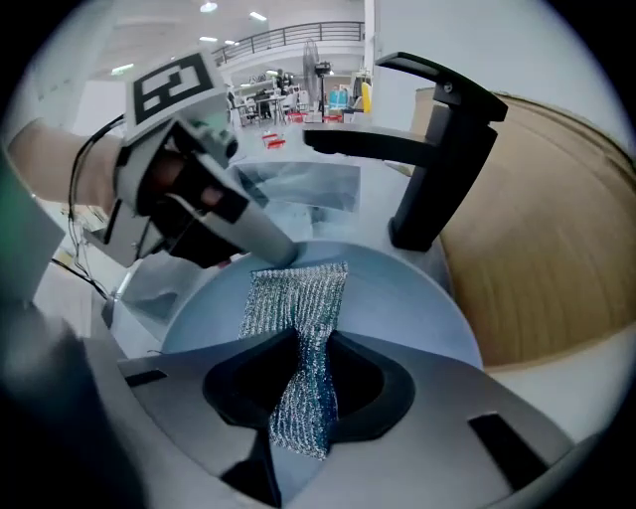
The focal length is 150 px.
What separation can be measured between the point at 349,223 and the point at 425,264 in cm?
24.2

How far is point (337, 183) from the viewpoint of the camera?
1.102 feet

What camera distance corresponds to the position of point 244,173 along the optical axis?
35.7cm

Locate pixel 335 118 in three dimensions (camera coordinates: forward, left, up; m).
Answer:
(0.807, -0.125, 0.919)

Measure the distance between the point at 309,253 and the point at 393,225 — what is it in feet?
0.39

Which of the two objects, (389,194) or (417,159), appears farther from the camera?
(389,194)

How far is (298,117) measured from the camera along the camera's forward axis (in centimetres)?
81.9

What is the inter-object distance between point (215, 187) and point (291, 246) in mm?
66

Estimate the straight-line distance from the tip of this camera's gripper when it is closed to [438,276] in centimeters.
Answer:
14.8

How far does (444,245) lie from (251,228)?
0.23 meters

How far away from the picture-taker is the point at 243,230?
8.9cm

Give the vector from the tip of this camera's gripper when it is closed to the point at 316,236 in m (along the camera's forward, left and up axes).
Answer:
(0.236, -0.006, 0.097)

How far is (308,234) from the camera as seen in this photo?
1.135 ft

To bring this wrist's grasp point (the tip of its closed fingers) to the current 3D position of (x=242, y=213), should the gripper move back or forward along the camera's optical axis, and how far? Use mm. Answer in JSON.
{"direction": "back", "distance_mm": 22}

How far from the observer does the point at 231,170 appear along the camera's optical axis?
13.26 inches

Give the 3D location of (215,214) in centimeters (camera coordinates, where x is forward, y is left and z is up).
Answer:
(7.8, 6.0, 2.4)

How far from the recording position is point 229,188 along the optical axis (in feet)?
0.25

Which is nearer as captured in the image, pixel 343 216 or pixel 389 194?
pixel 389 194

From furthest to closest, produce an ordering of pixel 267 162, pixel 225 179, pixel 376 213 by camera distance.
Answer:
pixel 267 162, pixel 376 213, pixel 225 179

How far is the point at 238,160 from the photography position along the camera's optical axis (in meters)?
0.36

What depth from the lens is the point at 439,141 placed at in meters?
0.08

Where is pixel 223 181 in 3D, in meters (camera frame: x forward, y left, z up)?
(0.074, 0.054, 0.043)

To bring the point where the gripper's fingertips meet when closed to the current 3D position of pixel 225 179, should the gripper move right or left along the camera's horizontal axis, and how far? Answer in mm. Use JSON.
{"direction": "left", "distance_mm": 46}

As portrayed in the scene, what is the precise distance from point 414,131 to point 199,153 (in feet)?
1.63

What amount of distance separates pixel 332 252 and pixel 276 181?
12.79 inches

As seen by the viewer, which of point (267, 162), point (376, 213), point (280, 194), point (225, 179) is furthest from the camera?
point (280, 194)

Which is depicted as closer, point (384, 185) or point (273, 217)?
point (384, 185)
